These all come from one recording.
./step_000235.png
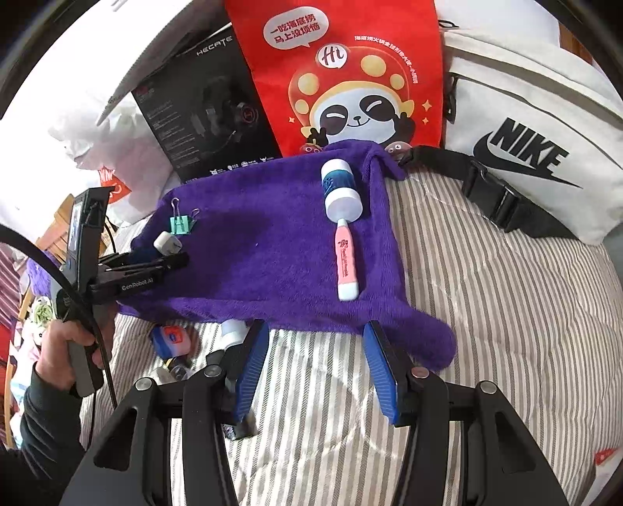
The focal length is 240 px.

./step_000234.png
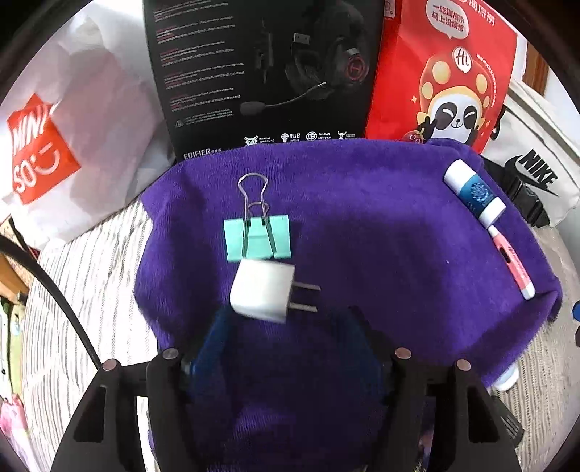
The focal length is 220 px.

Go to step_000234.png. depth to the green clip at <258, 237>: 14 cm
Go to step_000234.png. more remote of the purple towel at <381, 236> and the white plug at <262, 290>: the purple towel
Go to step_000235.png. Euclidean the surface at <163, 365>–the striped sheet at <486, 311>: 31 cm
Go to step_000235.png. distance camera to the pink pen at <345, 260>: 20 cm
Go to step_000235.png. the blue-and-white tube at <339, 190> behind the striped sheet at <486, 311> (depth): 6 cm
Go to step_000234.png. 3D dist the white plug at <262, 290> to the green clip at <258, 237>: 4 cm
